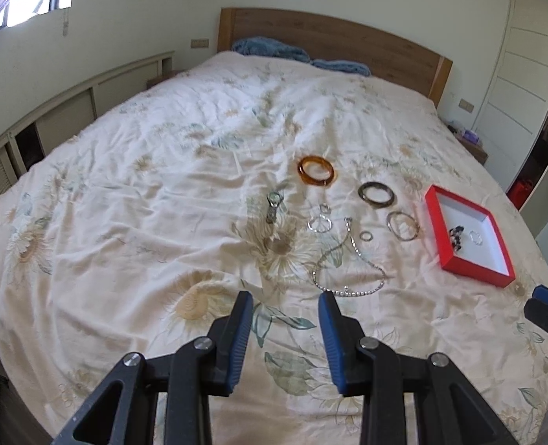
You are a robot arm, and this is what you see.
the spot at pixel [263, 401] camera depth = 18.1 cm.
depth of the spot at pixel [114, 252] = 27.8 cm.
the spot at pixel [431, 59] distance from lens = 126.9 cm.
